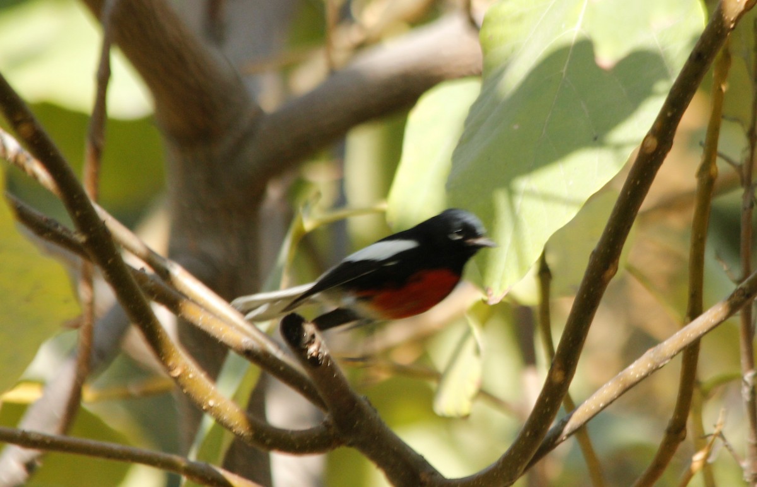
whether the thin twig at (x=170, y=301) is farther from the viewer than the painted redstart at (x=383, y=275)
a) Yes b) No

b) No

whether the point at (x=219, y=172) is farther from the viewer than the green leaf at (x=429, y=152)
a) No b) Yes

b) Yes

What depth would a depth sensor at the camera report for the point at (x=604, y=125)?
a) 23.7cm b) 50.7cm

b) 50.7cm

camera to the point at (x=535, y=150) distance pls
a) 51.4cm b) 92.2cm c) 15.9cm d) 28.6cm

a) 51.4cm

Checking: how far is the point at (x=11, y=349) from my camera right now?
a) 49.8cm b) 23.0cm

a) 49.8cm

